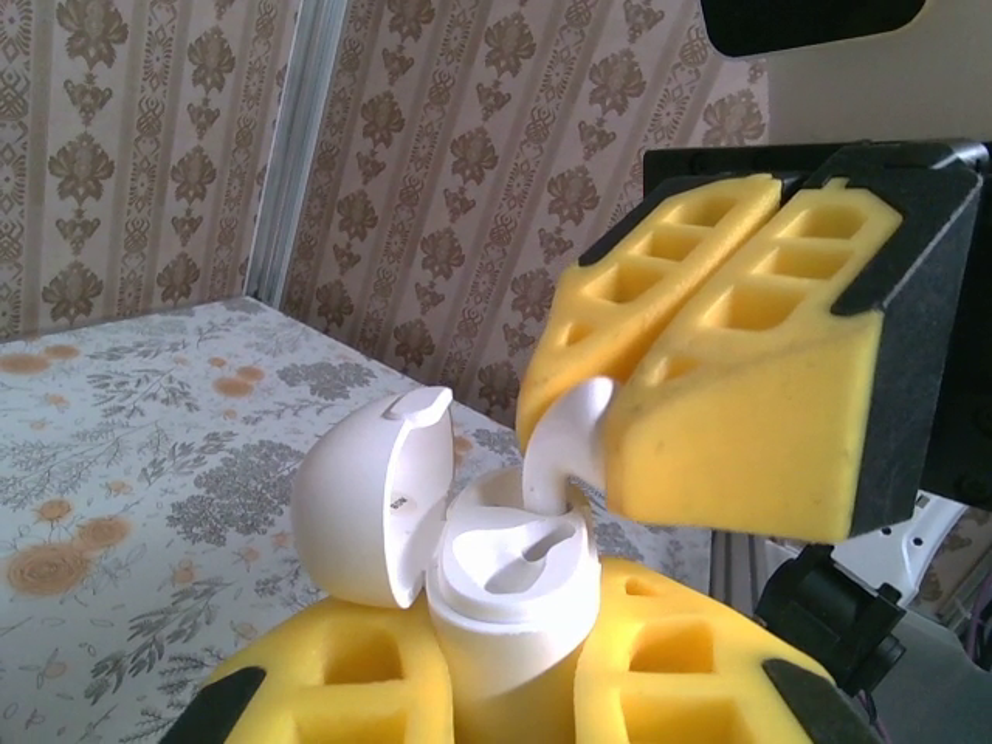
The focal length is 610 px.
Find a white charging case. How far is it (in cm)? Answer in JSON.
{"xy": [520, 597], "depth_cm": 6.4}
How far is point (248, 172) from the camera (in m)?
0.819
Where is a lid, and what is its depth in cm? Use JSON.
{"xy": [365, 496], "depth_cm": 6.4}
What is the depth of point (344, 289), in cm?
89.4
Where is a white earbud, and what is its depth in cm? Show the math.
Pixel: (561, 442)
Edges: (560, 511), (572, 389)
Size in pixels = √((572 - 560)² + (511 - 389)²) = 123 px
Actual size ≈ 1.7 cm
Depth = focal length · actual size / size in pixels = 610 · 1.7 / 123 = 8.4 cm
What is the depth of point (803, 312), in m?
0.079
